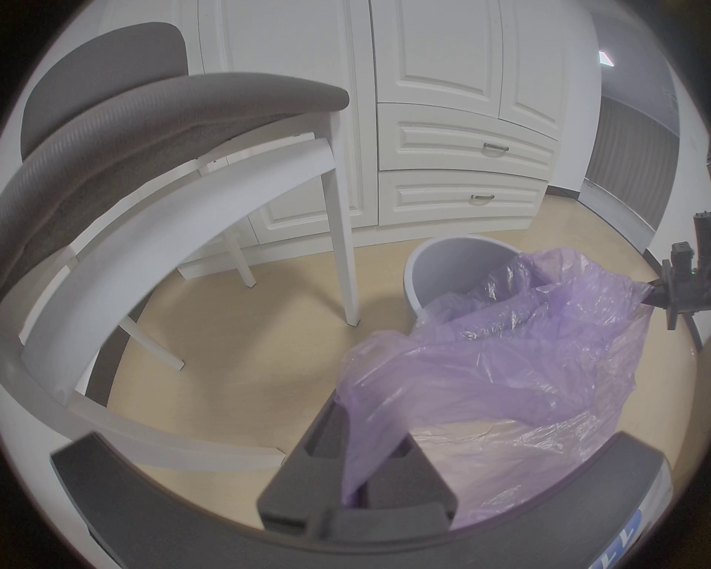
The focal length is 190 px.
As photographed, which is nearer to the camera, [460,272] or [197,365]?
[460,272]

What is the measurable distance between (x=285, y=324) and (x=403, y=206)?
50.1cm

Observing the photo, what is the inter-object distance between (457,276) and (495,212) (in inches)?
22.32

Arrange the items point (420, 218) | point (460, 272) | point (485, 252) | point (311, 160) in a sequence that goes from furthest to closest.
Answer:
point (420, 218) > point (460, 272) > point (485, 252) > point (311, 160)

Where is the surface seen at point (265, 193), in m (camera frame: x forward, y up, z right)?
(0.133, 0.072, -0.070)

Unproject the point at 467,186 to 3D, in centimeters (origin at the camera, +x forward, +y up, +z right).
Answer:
(55.1, 33.8, 38.4)

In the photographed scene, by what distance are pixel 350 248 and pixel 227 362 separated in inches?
15.90

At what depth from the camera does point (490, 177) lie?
528 millimetres

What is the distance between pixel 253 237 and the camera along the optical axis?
1.871 feet

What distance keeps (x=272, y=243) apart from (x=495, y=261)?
0.619 m

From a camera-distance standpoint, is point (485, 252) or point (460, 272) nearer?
point (485, 252)

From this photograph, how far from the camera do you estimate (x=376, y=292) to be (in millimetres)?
530

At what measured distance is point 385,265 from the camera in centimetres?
60.7

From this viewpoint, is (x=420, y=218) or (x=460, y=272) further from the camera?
(x=420, y=218)

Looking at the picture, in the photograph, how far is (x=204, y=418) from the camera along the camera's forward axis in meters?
0.300

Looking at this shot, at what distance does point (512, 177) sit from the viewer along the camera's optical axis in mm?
531

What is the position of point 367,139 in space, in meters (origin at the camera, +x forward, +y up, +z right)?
(0.425, 0.379, 0.031)

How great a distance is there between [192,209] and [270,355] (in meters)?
0.402

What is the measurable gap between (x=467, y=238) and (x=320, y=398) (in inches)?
15.50

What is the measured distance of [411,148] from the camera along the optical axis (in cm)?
45.2

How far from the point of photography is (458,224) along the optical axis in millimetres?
669

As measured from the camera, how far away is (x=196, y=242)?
0.092m

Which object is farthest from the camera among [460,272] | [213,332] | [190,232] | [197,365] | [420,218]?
[420,218]
